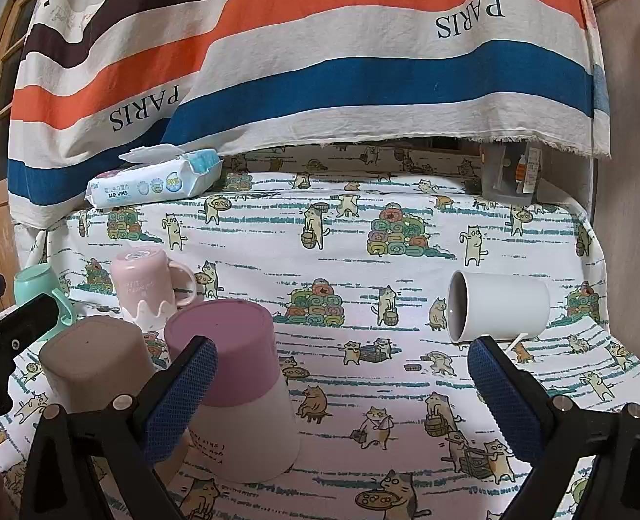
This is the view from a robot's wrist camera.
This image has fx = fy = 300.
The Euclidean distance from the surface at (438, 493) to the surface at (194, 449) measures 17.0 cm.
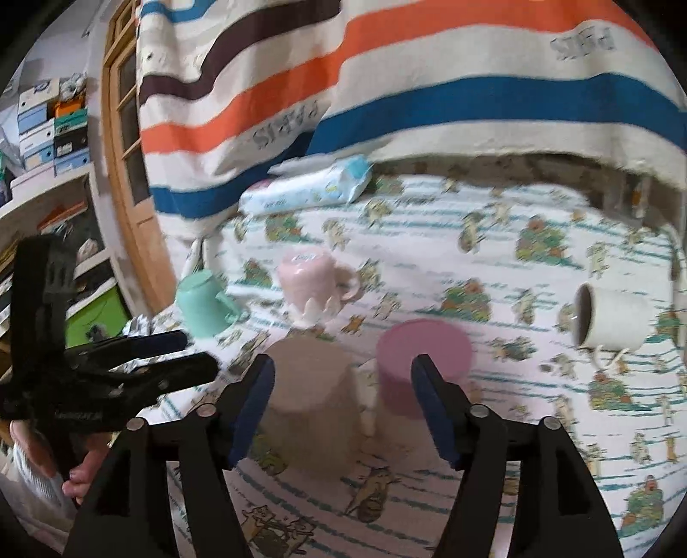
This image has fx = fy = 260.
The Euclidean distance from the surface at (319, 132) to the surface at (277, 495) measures 48.6 cm.
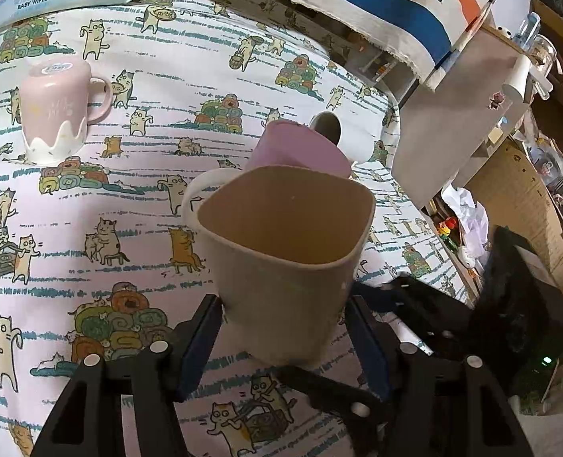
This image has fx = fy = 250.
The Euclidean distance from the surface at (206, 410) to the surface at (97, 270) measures 11.8 cm.
